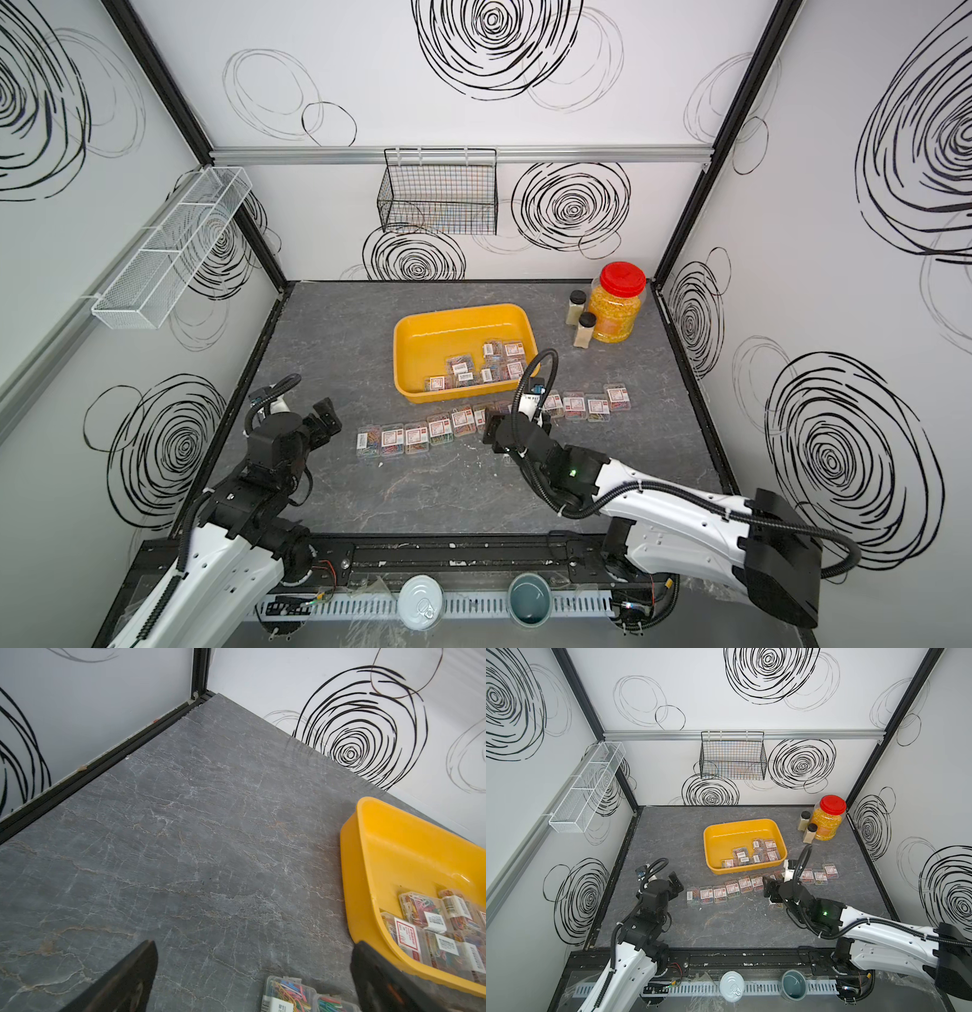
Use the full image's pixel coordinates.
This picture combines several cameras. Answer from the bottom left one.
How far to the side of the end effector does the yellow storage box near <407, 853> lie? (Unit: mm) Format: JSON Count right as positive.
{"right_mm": 307}
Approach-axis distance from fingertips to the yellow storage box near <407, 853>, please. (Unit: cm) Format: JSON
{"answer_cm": 28.5}
